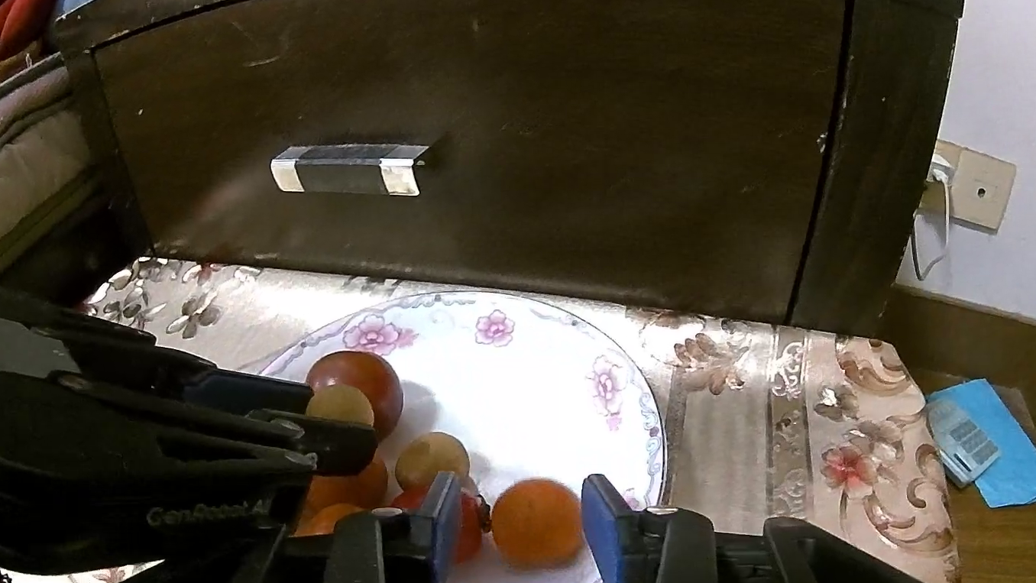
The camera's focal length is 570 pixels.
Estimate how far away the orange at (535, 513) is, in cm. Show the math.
Actual span ≈ 2.9 cm
Opposite edges: (533, 479), (540, 568)
Span in the image = √((540 - 533)² + (568 - 479)²) = 89 px
Distance = focal length · actual span / span in the image = 570 · 2.9 / 89 = 18.6 cm
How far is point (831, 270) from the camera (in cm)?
22.7
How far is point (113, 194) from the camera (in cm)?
35.3
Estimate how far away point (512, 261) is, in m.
0.28
